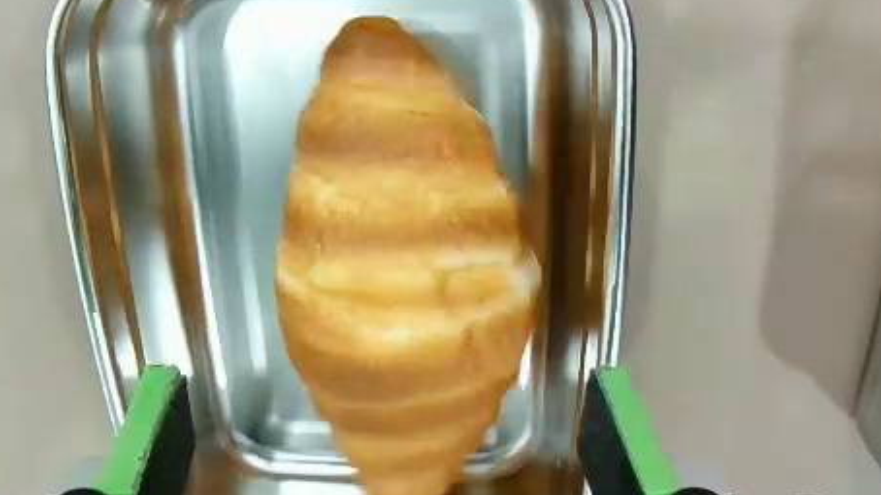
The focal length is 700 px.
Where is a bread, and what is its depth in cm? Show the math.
Location: (404, 270)
Edge pixels: (278, 305), (524, 225)
Span in the image = √((524 - 278)² + (305 - 225)²) = 259 px
Physical span ≈ 6.3 cm
Depth = focal length × physical span / span in the image = 700 × 6.3 / 259 = 17.0 cm
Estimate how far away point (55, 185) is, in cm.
21.4
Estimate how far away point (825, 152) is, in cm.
19.0
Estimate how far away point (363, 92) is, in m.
0.165
